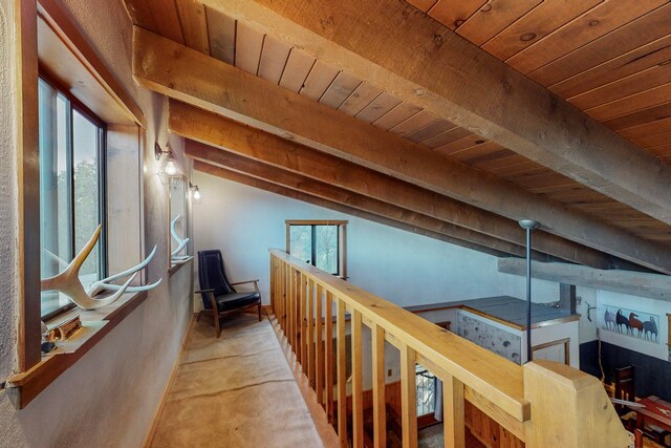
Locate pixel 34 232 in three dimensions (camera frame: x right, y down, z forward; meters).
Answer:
(-0.76, 0.02, 0.78)

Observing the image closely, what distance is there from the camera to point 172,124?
255 cm

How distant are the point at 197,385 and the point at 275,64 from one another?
2.32 meters

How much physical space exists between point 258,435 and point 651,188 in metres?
2.63

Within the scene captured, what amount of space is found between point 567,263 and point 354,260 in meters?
3.22

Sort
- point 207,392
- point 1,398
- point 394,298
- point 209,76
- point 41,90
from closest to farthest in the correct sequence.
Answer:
point 1,398 → point 41,90 → point 209,76 → point 207,392 → point 394,298

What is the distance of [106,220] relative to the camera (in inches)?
64.2

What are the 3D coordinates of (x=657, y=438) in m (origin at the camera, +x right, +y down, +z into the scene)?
(4.62, 3.07, 4.43)

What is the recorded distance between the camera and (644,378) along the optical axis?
5270 mm

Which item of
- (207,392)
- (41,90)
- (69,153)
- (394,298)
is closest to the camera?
(41,90)

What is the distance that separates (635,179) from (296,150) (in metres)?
2.32

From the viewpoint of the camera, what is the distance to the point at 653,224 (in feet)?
8.54

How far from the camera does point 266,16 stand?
0.98m

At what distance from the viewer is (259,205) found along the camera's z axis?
5.01m

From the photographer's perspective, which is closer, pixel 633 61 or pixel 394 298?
pixel 633 61

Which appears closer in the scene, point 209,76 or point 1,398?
point 1,398

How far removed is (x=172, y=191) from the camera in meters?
3.20

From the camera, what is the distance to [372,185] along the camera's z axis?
3045mm

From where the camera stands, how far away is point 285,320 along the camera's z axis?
3064 millimetres

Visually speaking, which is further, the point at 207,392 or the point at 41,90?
the point at 207,392

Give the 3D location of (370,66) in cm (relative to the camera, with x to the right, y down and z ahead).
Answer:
(13, -56, 111)

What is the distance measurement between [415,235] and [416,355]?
5.20 m

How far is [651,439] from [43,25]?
742 cm
